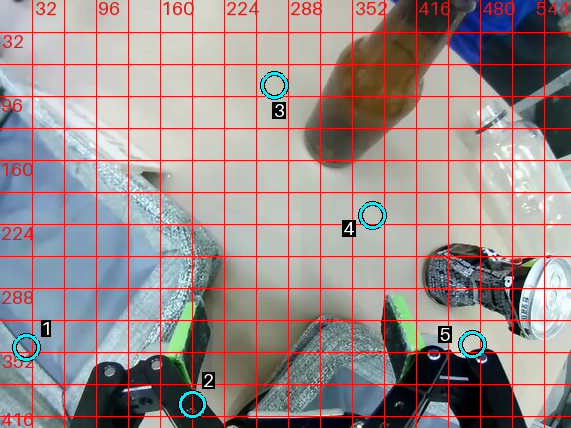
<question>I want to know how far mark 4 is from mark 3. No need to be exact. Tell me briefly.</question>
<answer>About 15 centimeters apart.</answer>
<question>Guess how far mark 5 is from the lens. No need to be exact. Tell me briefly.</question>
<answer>27 centimeters, roughly.</answer>
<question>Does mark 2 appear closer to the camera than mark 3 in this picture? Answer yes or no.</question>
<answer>yes</answer>
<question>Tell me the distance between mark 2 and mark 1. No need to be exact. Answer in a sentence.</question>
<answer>It's about 25 centimeters.</answer>
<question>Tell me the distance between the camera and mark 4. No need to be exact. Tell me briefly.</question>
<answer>27 centimeters.</answer>
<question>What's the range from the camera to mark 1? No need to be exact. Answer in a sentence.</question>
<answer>I'd estimate 21 centimeters.</answer>
